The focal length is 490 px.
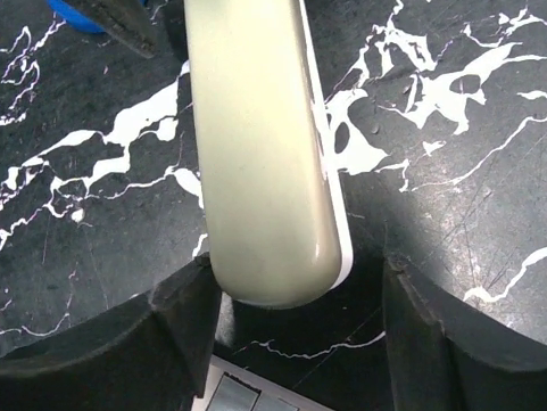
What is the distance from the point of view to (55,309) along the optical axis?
7.03 inches

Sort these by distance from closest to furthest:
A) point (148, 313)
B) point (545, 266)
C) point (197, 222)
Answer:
point (148, 313) → point (545, 266) → point (197, 222)

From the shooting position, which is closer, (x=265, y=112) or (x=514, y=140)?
(x=265, y=112)

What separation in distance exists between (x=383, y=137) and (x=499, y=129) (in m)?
0.036

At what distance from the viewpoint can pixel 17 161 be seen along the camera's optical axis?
7.22 inches

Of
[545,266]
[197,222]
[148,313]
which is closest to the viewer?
[148,313]

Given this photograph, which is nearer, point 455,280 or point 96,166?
point 455,280

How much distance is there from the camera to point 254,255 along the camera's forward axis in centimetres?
11.3

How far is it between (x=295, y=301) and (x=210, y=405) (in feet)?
0.218

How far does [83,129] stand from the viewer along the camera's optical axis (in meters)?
0.179

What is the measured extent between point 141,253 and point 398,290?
94 mm

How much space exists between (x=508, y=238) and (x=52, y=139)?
15.7 centimetres

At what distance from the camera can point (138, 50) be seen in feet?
0.491

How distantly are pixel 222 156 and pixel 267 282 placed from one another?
0.031 meters

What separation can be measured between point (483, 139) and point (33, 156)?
154 mm

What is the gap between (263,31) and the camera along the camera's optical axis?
11.8 centimetres

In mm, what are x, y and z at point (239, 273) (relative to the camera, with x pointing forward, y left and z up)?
(114, 7, -16)

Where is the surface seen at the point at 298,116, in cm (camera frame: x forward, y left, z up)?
(11.4, -0.6, 2.0)

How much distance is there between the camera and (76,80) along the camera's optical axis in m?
0.180

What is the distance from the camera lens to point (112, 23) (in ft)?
0.437

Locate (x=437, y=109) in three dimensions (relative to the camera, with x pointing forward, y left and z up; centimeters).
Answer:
(15.3, -5.2, 3.0)

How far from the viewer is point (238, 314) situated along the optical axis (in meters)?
0.164
